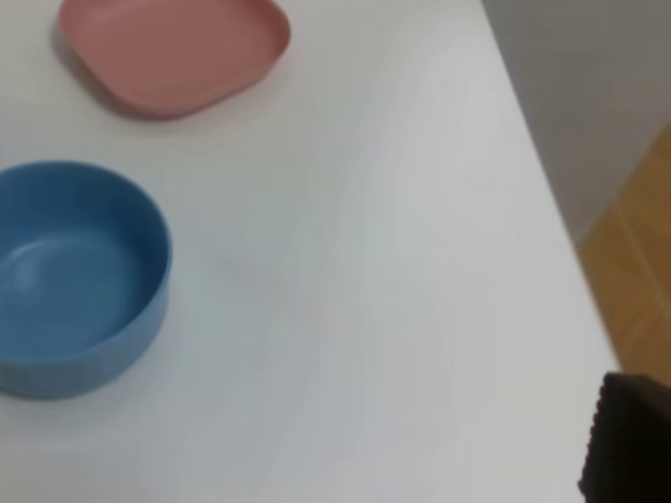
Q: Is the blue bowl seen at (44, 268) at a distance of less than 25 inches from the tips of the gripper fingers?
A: Yes.
